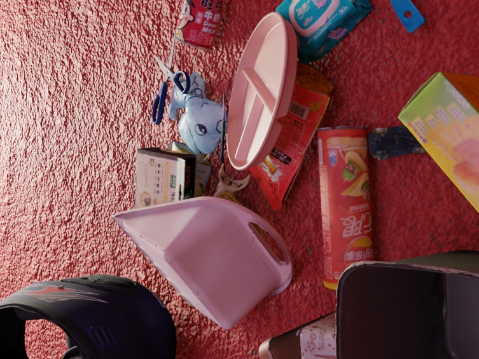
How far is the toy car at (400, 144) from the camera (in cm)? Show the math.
Opposite edges: (369, 150), (418, 141)
Physical span across the line of sight ≈ 6.5 cm
Apparent span = √((418 - 369)² + (150 - 141)²) = 50 px
Focal length ≈ 580 px
Distance from the camera = focal length · physical span / apparent span = 580 · 6.5 / 50 = 75.4 cm
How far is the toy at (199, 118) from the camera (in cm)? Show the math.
Opposite edges: (172, 78), (219, 143)
Physical span across the line of sight ≈ 13.5 cm
Apparent span = √((219 - 172)² + (143 - 78)²) = 80 px
Distance from the camera = focal length · physical span / apparent span = 580 · 13.5 / 80 = 97.9 cm
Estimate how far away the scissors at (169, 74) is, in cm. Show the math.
Opposite edges: (175, 34), (156, 124)
Physical span across the line of sight ≈ 16.2 cm
Apparent span = √((175 - 156)² + (124 - 34)²) = 92 px
Distance from the camera = focal length · physical span / apparent span = 580 · 16.2 / 92 = 102.1 cm
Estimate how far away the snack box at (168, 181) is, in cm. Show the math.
Opposite edges: (157, 147), (157, 204)
Physical span across the line of sight ≈ 9.5 cm
Apparent span = 204 - 147 = 57 px
Distance from the camera = focal length · physical span / apparent span = 580 · 9.5 / 57 = 96.7 cm
